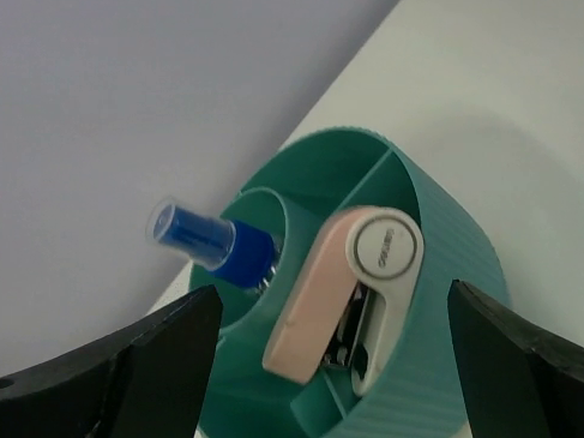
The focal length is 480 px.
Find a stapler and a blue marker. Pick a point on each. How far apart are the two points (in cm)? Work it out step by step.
Stapler: at (343, 316), depth ≈ 15.9 cm
Blue marker: at (236, 252), depth ≈ 16.4 cm
Gap in the image plane ≈ 4.2 cm
Depth gap = 16.4 − 15.9 = 0.5 cm
Total distance = √(gap in the image plane² + depth gap²) = √(4.2² + 0.5²) = 4.2 cm
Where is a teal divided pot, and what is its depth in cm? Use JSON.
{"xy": [260, 418], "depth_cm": 21.0}
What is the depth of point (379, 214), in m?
0.15
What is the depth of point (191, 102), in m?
0.40
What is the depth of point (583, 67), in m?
0.25
